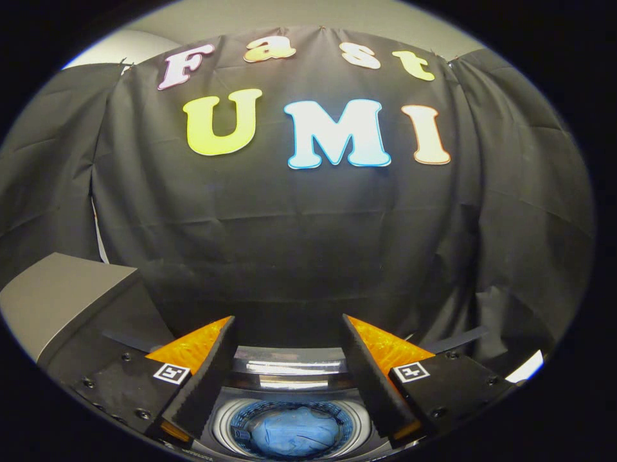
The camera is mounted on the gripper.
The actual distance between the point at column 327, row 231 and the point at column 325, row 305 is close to 14 inches.
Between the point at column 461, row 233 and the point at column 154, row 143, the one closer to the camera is the point at column 154, row 143.
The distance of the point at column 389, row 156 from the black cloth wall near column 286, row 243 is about 21 inches.
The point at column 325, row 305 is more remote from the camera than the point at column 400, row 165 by 6 inches.
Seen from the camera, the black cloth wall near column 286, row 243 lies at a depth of 30 inches.
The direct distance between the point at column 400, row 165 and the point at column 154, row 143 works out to 38 inches.
